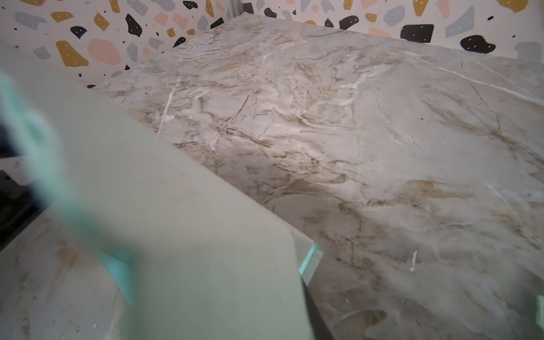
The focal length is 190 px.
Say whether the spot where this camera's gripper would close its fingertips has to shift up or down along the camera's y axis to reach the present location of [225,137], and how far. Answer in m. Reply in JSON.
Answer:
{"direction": "up", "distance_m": 0.091}

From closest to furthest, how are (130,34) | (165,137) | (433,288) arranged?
(433,288)
(165,137)
(130,34)

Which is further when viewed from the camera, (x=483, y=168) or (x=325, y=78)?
(x=325, y=78)

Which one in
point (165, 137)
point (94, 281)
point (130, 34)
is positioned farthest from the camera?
point (130, 34)

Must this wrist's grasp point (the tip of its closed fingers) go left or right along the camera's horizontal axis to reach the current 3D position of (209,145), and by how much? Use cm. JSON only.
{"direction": "left", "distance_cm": 8.0}

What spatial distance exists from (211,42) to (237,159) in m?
0.396

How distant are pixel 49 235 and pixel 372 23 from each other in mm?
648

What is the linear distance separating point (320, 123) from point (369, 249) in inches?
6.35

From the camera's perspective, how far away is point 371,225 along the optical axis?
0.584 ft

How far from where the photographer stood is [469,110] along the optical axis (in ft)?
0.821

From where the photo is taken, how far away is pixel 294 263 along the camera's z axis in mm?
91

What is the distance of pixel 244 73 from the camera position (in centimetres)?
37.8

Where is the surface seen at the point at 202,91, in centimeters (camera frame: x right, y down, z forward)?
(-12.1, -13.3, 35.5)

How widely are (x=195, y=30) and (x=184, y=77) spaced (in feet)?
0.969

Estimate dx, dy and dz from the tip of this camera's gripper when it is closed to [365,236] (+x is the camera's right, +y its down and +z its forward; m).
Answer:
(0.090, 0.008, 0.079)

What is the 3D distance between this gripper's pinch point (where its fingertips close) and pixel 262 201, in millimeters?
113

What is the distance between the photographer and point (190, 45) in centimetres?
50.1

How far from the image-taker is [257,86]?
13.54 inches

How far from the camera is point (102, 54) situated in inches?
18.09

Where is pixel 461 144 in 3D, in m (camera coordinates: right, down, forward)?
(0.224, -0.025, 0.220)

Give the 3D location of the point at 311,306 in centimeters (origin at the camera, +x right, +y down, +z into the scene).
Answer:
(1.6, 4.7, 6.9)

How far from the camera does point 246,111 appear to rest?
0.995 ft

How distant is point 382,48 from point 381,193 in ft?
1.056

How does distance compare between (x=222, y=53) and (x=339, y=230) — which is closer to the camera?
(x=339, y=230)

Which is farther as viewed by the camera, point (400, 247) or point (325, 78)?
point (325, 78)

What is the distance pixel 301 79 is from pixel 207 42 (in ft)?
1.025

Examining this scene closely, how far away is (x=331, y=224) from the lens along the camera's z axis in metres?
0.183
